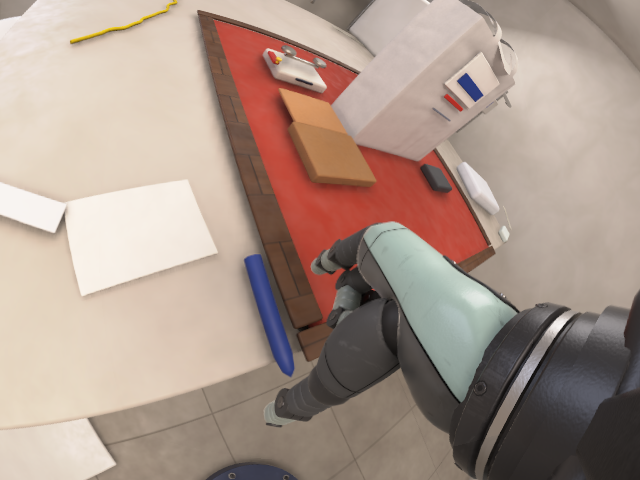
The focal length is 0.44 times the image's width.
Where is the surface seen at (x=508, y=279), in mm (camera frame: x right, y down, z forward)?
(1713, 359, 2151)

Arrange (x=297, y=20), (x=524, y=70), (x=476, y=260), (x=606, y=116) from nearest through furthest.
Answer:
(x=476, y=260) < (x=297, y=20) < (x=606, y=116) < (x=524, y=70)

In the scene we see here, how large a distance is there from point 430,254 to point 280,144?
0.462m

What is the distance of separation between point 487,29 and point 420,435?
1.845 meters

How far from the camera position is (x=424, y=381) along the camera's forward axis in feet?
0.230

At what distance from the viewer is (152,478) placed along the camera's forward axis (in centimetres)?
57.2

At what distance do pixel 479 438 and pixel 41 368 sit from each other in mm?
333

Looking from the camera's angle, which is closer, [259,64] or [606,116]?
[259,64]

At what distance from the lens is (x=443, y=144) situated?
1.453 meters

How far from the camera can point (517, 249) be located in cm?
207.5

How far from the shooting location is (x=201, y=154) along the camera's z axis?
401 millimetres

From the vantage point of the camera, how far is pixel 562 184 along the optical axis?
67.35 inches

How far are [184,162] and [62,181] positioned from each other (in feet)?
0.603

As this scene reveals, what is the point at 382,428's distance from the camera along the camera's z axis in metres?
1.196

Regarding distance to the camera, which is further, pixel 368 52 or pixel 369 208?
pixel 368 52

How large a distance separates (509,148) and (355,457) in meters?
2.578

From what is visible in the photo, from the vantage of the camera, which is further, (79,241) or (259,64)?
(259,64)

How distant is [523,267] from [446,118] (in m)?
2.062

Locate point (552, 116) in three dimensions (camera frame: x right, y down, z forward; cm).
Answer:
(199.4, -105.9, 167.0)

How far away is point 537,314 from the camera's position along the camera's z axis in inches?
2.24

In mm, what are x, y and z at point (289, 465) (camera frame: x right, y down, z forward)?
(-121, 896, 865)

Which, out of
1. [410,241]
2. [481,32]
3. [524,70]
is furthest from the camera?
[524,70]

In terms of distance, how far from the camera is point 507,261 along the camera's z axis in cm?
215.2
